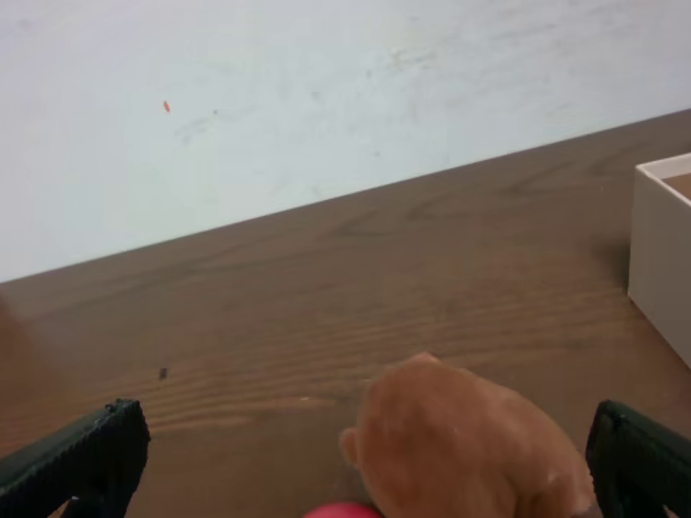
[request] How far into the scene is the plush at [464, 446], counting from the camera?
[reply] Depth: 179mm.
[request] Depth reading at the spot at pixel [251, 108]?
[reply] About 556mm from the camera.
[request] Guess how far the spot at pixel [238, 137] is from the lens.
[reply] 573mm.
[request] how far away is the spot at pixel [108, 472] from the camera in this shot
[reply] Its depth is about 85mm.
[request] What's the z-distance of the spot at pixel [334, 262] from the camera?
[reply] Maybe 483mm.
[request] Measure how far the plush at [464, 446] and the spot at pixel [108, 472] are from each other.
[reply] About 134mm apart.
